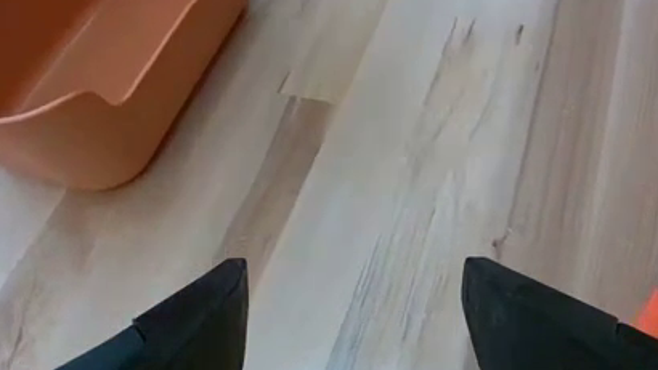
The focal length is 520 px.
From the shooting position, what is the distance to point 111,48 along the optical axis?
1.126ft

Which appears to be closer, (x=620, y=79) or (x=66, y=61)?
(x=620, y=79)

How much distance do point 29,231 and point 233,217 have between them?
117mm

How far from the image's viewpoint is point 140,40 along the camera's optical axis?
0.342 meters

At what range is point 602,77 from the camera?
269mm

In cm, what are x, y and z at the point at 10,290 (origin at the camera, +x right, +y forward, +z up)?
(-16.4, 25.7, -5.4)

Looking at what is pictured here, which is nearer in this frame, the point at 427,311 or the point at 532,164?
the point at 427,311

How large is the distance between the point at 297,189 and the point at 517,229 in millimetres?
105

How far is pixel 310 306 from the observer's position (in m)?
0.228

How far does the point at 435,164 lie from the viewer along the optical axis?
257mm

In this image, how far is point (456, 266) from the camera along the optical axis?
22.8cm

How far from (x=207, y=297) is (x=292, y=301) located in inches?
5.94

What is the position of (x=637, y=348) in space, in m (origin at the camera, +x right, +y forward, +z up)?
(0.040, 0.068, -0.021)

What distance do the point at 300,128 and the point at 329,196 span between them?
0.155ft

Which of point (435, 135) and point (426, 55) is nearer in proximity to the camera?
point (435, 135)

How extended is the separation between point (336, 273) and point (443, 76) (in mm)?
127

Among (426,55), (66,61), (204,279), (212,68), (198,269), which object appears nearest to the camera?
(204,279)

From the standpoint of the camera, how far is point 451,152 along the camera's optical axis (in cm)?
26.0

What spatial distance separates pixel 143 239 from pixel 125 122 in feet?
0.196

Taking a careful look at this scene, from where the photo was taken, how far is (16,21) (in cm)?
32.5

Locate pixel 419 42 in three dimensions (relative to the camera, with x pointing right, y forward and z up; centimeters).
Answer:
(5.2, 30.4, 8.2)

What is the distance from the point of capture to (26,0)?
0.329 metres

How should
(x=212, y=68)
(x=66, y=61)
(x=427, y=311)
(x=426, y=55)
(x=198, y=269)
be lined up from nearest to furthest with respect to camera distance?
(x=427, y=311) → (x=198, y=269) → (x=426, y=55) → (x=212, y=68) → (x=66, y=61)
